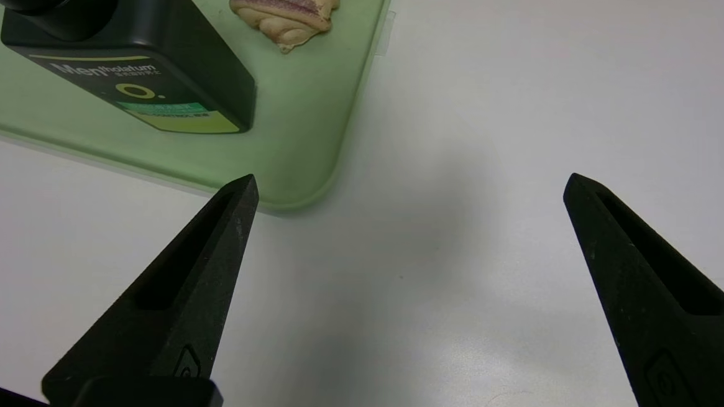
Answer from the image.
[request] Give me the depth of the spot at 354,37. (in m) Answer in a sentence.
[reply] The spot at 354,37 appears at a camera distance of 0.249m.
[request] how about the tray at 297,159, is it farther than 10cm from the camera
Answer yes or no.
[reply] yes
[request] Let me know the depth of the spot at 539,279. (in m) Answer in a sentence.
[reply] The camera is separated from the spot at 539,279 by 0.217m.
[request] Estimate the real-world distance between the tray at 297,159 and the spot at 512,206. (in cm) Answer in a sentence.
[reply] The vector from the tray at 297,159 to the spot at 512,206 has a length of 12.7cm.
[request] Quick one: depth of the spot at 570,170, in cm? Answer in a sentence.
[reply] From the viewpoint of this photo, the spot at 570,170 is 22.5cm away.
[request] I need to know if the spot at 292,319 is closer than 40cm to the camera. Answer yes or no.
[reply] yes
